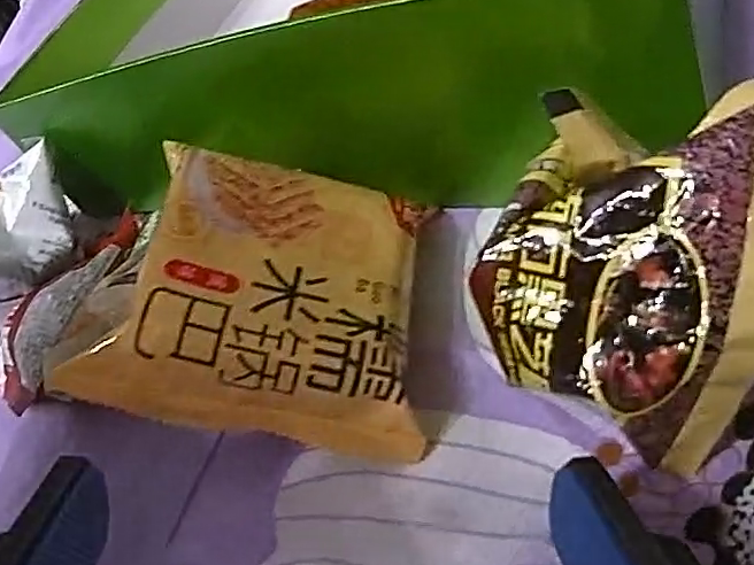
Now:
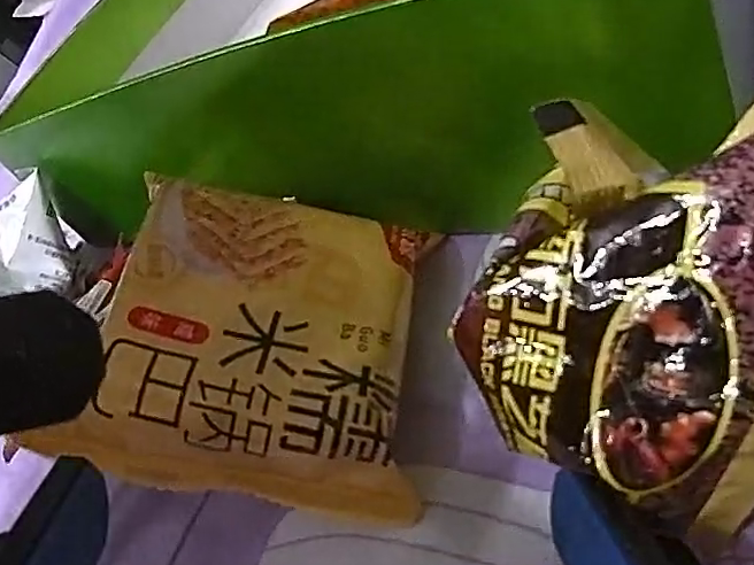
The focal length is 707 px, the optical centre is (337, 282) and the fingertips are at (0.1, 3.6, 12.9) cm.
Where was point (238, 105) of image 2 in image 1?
[251, 84]
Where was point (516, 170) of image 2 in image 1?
[510, 150]
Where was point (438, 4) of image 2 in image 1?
[447, 2]
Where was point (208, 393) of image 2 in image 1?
[242, 336]
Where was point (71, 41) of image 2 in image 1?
[71, 20]
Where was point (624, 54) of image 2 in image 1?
[611, 51]
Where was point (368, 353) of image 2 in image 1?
[381, 304]
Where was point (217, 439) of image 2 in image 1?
[250, 377]
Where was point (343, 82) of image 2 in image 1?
[354, 66]
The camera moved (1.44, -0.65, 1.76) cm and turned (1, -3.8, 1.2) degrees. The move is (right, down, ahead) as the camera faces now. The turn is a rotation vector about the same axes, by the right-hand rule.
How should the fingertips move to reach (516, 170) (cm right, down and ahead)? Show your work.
Match in image 1: (510, 150)
Lens distortion: small
With the camera's turn undone = (510, 150) rotated by (-1, 3.8, -1.2) degrees = (557, 156)
Parallax in x = 557 − 516 = 41 px
Pixels from centre = 557 − 337 = 220 px
Depth = (focal length × move right − pixels from centre × move ahead) / parallax = (707 × 1.44 − 220 × 1.76) / 41 = (1018.08 − 387.2) / 41 = 630.88 / 41 = 15.4 cm
Right of the camera = (x − centre x) × depth / focal length = (516 − 337) × 15.4 / 707 = 3.9 cm
Down from the camera = (y − centre y) × depth / focal length = (170 − 282) × 15.4 / 707 = -2.4 cm
Offset = (right, down, depth) − fingertips = (3.9, -2.4, 15.4) − (0.1, 3.6, 12.9) = (3.8, -6.0, 2.5) cm
Between the fingers? no
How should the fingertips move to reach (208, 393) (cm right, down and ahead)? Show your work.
Match in image 1: (242, 336)
Lens distortion: small
With the camera's turn undone = (242, 336) rotated by (-1, 3.8, -1.2) degrees = (291, 350)
Parallax in x = 291 − 208 = 83 px
Pixels from centre = 291 − 337 = -46 px
Depth = (focal length × move right − pixels from centre × move ahead) / parallax = (707 × 1.44 − (-46) × 1.76) / 83 = (1018.08 − (-80.96)) / 83 = 1099.04 / 83 = 13.2 cm
Right of the camera = (x − centre x) × depth / focal length = (208 − 337) × 13.2 / 707 = -2.4 cm
Down from the camera = (y − centre y) × depth / focal length = (393 − 282) × 13.2 / 707 = 2.1 cm
Offset = (right, down, depth) − fingertips = (-2.4, 2.1, 13.2) − (0.1, 3.6, 12.9) = (-2.5, -1.5, 0.3) cm
Between the fingers? maybe
